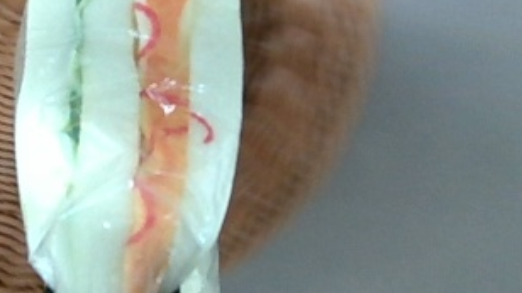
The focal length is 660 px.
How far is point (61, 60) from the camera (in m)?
0.143
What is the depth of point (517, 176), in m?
0.305
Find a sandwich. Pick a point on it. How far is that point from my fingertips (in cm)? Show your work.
Where the fingertips would meet: at (123, 270), depth ≈ 16.3 cm
Sandwich: at (134, 119), depth ≈ 13.4 cm
Ahead = object depth - fingertip depth = 13.4 - 16.3 = -2.9 cm
Right of the fingertips ≈ 0.4 cm
Down from the fingertips ≈ -4.0 cm
Total distance = √(ahead² + right² + down²) = √((-2.9)² + 0.4² + (-4.0)²) = 5.0 cm
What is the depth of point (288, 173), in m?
0.264
